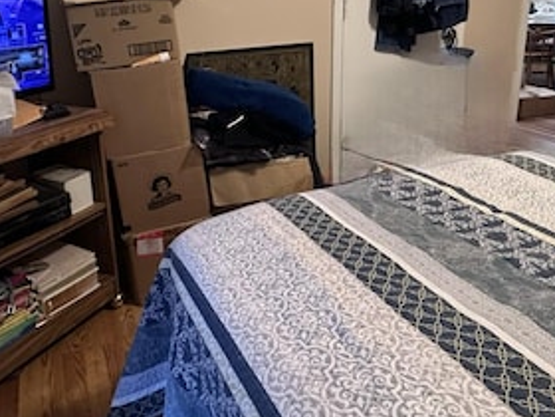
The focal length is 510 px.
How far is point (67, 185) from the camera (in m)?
1.73
